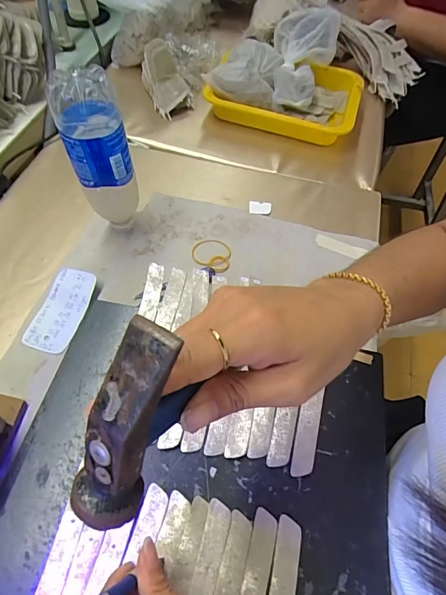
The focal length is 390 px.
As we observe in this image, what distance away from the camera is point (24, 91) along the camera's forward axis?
593mm

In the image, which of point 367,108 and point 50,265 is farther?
point 367,108

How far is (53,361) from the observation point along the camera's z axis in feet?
1.394

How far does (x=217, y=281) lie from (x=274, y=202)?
206 mm

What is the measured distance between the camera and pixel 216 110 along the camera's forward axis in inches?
25.83

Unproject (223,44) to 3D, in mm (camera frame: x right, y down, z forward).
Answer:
(1, -539, 833)

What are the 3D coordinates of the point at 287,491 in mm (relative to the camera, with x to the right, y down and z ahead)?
(53, 162, 325)

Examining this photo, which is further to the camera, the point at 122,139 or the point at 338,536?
the point at 122,139

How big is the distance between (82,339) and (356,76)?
0.653 metres

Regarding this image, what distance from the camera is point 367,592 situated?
291 mm

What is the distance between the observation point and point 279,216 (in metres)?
0.558

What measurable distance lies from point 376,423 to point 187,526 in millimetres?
189

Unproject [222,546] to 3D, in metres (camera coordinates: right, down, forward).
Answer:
(0.000, 0.191, 0.299)

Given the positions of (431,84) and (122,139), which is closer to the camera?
(122,139)

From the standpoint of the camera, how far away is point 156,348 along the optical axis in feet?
0.448

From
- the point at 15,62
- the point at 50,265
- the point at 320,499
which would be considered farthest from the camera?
the point at 15,62

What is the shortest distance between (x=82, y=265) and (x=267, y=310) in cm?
37.0

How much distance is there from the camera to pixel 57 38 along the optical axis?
0.700 m

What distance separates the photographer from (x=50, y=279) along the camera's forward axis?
0.483 meters

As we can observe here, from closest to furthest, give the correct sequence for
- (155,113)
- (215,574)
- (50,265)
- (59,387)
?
(215,574)
(59,387)
(50,265)
(155,113)

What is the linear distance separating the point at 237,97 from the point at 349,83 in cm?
23.6

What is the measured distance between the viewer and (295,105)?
0.655 metres

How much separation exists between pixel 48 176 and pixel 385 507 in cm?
57.3
